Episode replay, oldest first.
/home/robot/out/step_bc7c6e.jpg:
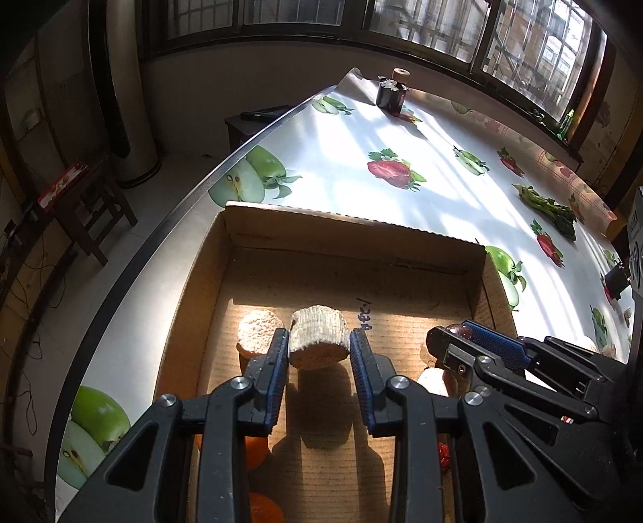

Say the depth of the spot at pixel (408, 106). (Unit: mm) 434 mm.
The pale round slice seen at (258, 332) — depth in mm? 127 mm.
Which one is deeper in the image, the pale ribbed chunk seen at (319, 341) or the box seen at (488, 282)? The box.
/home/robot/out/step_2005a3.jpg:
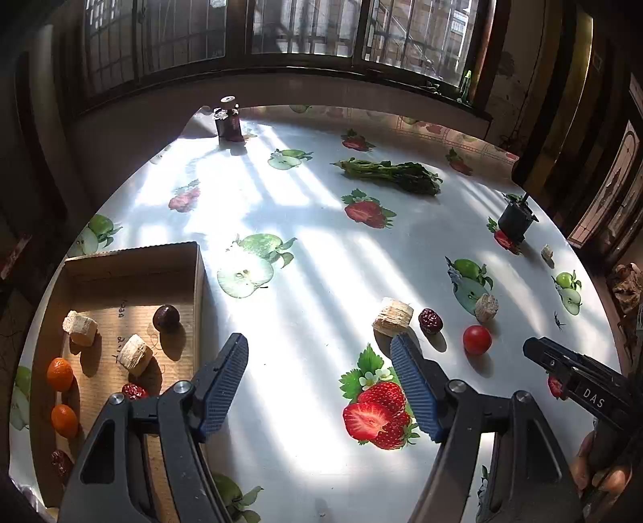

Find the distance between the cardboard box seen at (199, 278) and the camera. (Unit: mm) 209 mm.
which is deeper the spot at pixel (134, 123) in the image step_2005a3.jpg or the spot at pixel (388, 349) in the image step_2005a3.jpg The spot at pixel (134, 123) in the image step_2005a3.jpg.
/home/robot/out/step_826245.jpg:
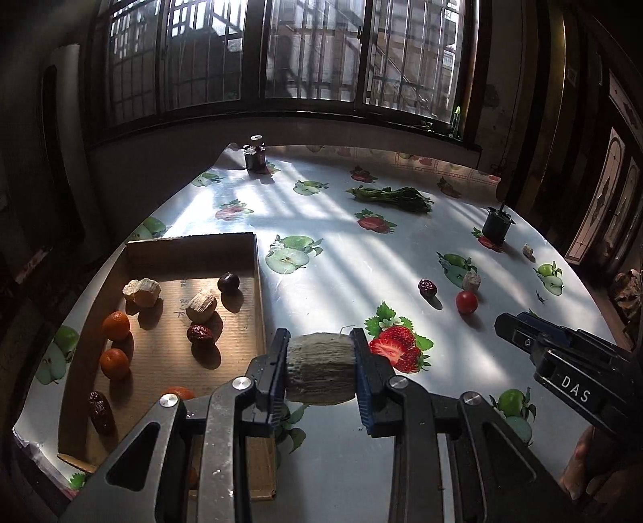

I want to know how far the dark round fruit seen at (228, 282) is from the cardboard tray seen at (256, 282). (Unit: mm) 34 mm.
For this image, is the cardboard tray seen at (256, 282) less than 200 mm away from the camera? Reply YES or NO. NO.
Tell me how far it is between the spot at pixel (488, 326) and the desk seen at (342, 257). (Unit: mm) 231 mm.
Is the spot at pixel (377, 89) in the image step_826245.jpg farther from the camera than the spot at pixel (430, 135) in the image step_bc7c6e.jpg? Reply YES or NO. YES.
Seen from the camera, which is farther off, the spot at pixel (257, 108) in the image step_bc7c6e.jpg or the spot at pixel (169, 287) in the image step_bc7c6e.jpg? The spot at pixel (257, 108) in the image step_bc7c6e.jpg.
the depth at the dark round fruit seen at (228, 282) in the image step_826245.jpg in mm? 270 mm.
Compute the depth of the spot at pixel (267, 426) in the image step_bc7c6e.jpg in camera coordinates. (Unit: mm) 64 mm.
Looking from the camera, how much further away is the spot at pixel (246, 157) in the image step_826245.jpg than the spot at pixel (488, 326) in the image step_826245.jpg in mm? 337 mm.
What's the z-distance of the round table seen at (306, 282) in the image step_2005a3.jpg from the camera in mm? 250 mm.
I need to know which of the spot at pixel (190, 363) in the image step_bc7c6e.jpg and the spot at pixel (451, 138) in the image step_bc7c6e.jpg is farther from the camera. The spot at pixel (451, 138) in the image step_bc7c6e.jpg.
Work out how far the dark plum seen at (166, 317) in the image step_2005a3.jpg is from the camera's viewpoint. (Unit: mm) 184 mm.
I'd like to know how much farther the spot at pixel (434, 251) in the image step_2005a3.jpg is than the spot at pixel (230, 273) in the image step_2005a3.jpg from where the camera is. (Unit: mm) 51 mm.
